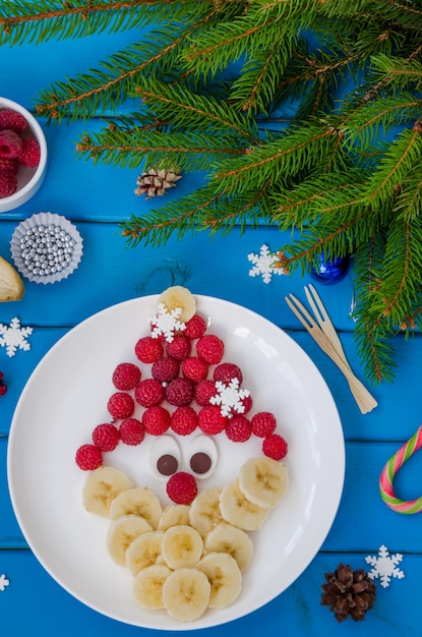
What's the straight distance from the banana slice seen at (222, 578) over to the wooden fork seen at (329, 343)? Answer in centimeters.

18.8 cm or so.

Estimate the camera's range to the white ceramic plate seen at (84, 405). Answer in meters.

Close to 0.754 m.

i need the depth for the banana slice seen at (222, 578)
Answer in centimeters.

It's roughly 71.7 cm from the lens.

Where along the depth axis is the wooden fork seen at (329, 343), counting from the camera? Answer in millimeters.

Its depth is about 766 mm.

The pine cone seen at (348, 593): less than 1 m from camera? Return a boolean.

True

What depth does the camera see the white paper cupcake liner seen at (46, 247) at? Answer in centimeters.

About 75.6 cm.

